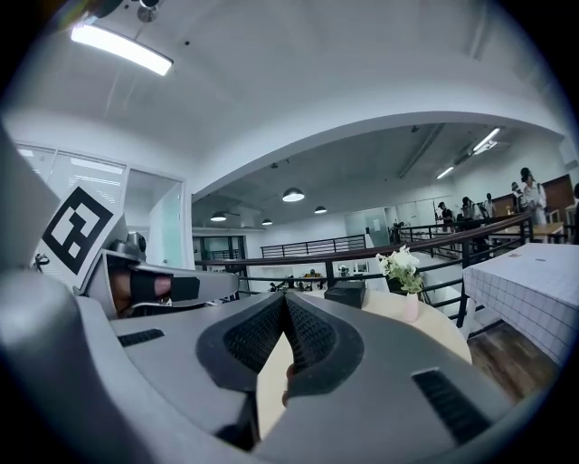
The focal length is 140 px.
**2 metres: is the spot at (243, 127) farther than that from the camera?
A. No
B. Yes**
A. No

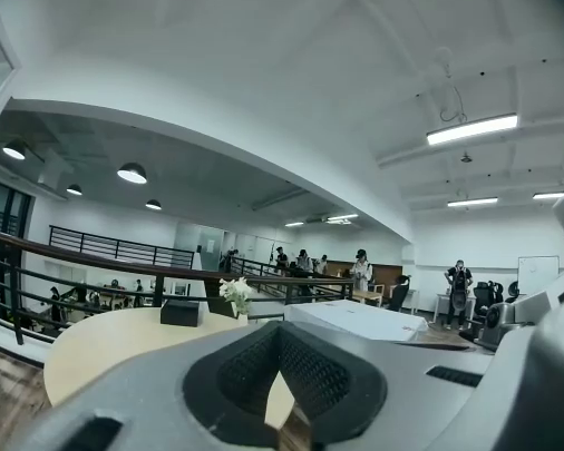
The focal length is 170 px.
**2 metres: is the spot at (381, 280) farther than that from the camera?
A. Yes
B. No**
A. Yes

